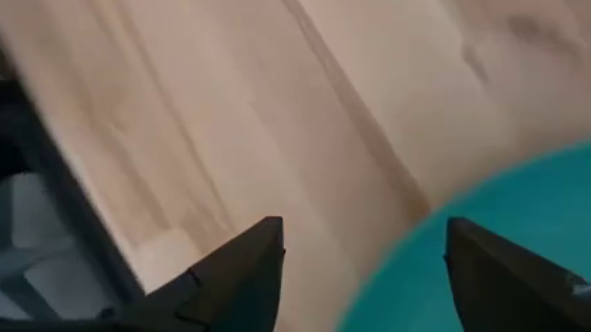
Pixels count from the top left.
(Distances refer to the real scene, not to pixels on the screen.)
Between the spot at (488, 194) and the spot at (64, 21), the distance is 8.5 inches.
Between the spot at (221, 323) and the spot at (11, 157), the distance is 8.8 inches.
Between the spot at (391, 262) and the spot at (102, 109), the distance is 6.2 inches.
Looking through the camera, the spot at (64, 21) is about 8.8 inches away.
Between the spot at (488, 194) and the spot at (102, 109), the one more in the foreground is the spot at (488, 194).
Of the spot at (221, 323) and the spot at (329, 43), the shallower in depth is the spot at (221, 323).
